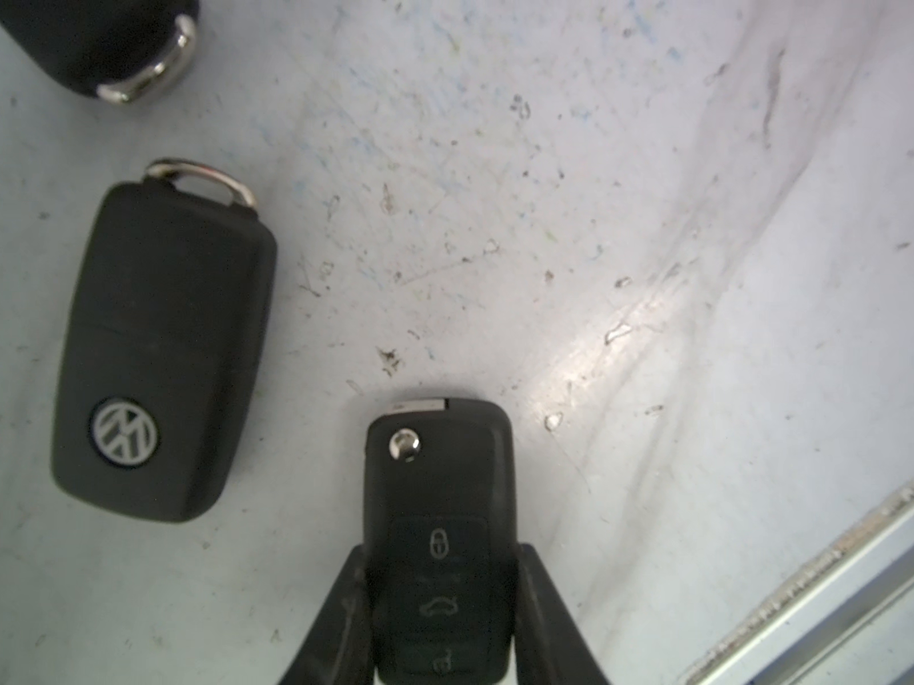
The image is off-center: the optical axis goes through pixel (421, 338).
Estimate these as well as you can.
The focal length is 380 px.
Can you work out the 3D position of the black car key relative to the camera? Please use x right, y down, z forward and give the numbers in centimetres.
(0.1, 2.5, 7.8)

Relative to the camera, where is the round logo? Axes are x right, y down, z forward; units are centimetres.
(-5.8, 1.6, 7.3)

